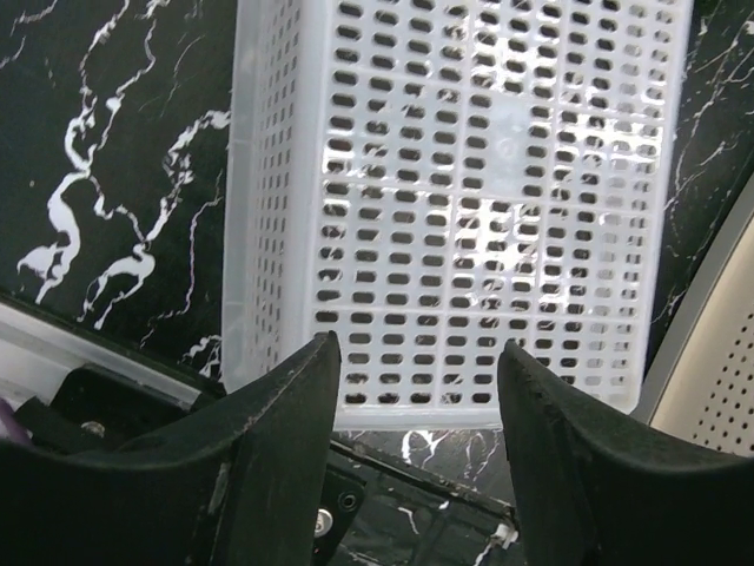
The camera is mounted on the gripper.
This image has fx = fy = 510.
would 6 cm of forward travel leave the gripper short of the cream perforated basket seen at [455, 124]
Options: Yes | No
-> Yes
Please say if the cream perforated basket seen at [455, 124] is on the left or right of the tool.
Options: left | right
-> right
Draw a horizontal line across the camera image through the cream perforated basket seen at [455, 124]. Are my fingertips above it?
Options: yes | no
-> no
